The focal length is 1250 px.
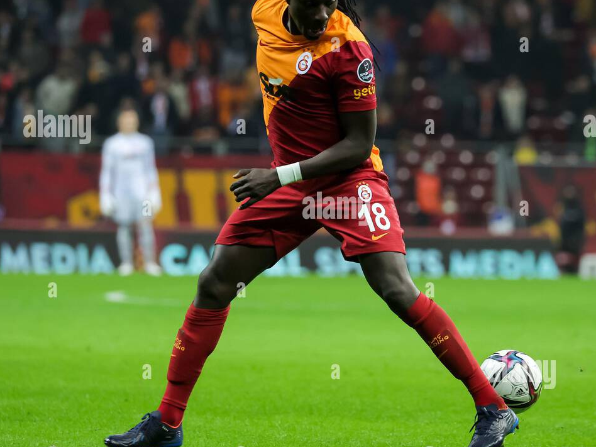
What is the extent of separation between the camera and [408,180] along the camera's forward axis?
21.4 meters

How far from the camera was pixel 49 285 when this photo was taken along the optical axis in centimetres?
1676

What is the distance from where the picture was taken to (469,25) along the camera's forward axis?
25298 millimetres

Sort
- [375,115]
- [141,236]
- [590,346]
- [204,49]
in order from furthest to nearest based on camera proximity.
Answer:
1. [204,49]
2. [141,236]
3. [590,346]
4. [375,115]

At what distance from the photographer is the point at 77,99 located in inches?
901

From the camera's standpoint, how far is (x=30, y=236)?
19.9 m

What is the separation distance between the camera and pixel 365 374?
9655 millimetres

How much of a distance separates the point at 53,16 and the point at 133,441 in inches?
788

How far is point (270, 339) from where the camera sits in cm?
1163

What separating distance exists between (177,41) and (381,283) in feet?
61.7

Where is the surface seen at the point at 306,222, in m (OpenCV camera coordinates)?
(0.04, 0.00, 6.47)

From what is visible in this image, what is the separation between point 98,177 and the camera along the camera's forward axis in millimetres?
21077

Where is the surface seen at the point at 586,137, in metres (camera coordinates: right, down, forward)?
(5.37, -1.61, 23.13)

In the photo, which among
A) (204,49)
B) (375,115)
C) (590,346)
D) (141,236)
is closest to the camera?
(375,115)

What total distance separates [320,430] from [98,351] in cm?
385

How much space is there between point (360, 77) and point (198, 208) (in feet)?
48.4

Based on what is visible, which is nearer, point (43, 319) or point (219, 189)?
point (43, 319)

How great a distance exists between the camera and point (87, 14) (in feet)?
80.6

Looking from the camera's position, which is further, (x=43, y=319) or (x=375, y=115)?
(x=43, y=319)

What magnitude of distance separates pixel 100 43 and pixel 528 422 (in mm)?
17893

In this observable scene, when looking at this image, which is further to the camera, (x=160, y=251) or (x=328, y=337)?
(x=160, y=251)

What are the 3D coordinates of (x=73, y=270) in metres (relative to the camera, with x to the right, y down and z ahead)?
(-3.57, 0.74, 19.97)

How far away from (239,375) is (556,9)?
732 inches
